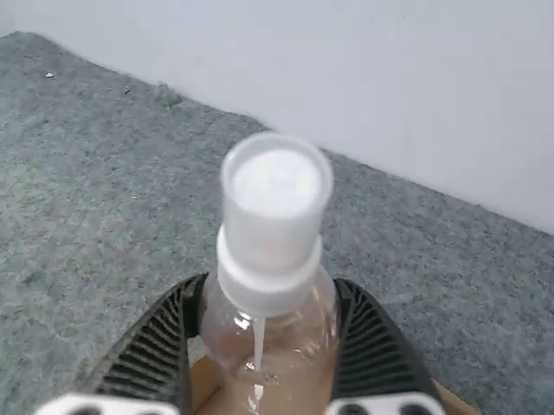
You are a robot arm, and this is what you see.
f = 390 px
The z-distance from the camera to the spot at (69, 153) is 0.40 m.
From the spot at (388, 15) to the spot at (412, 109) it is 0.08 m.
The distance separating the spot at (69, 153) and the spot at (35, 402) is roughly 0.24 m.
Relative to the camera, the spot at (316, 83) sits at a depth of 0.36 m.
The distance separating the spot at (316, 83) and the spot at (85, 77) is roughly 0.31 m.
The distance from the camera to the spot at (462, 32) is 0.27 m.
